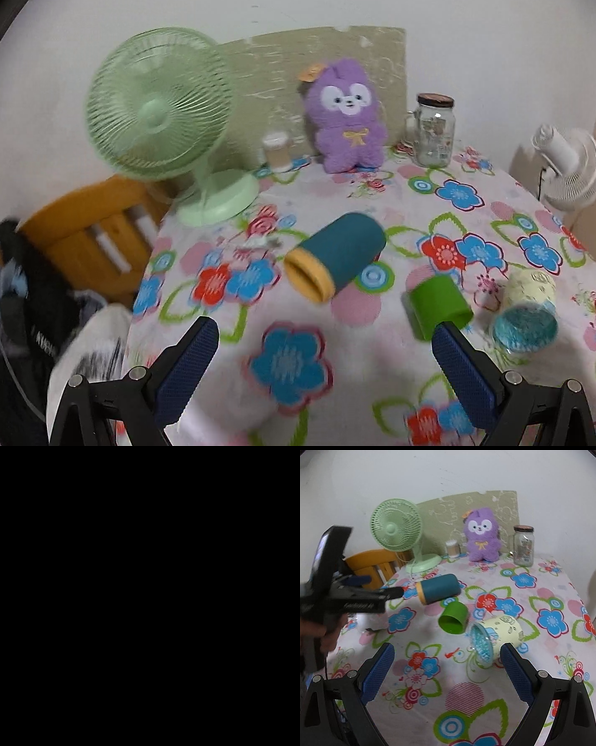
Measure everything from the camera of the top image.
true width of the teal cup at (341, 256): 6.3cm
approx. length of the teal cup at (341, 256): 12.0cm
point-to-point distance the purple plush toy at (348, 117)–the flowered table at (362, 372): 39.5cm
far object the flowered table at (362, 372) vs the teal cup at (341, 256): The teal cup
